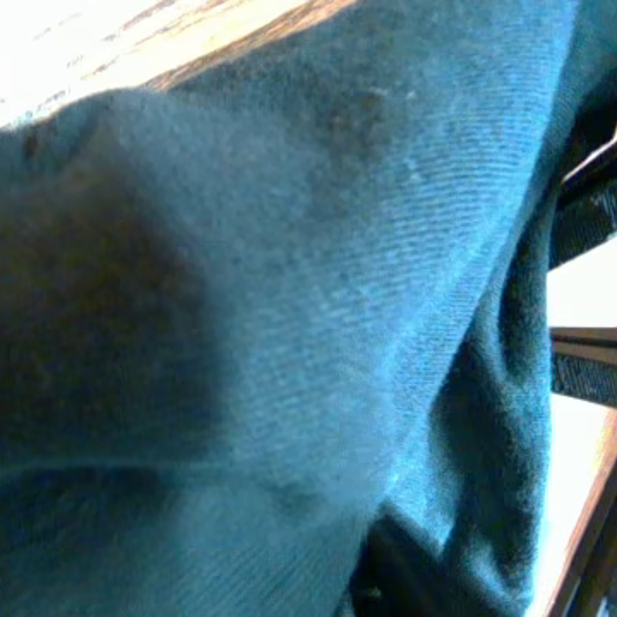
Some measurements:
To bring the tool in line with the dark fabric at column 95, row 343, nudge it left.
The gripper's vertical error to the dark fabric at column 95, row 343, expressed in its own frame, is 3.9 cm up.
